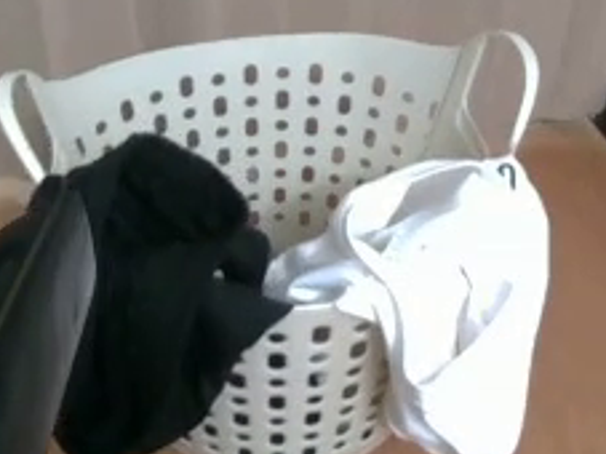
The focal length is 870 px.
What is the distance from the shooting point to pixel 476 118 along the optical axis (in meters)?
0.880

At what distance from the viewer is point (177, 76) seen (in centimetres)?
90.4

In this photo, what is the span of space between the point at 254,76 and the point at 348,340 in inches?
14.58

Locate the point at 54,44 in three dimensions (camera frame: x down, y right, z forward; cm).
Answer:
(-20.8, -28.1, 102.1)

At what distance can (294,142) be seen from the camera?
99.6cm

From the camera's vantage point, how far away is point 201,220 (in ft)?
2.174

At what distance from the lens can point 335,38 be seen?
0.920m

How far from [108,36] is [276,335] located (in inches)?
21.18

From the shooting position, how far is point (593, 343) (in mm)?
1040

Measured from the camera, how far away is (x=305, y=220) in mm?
1064

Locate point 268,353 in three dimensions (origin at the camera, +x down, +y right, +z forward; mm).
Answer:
(100, -25, 686)

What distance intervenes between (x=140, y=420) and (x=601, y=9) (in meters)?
0.898

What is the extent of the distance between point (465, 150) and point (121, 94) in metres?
0.343

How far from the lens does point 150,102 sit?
35.36 inches

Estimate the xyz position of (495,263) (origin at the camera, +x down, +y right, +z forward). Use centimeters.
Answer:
(2.8, 15.2, 67.1)

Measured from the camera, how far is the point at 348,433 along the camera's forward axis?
0.825 m

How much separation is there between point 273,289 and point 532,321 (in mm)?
209
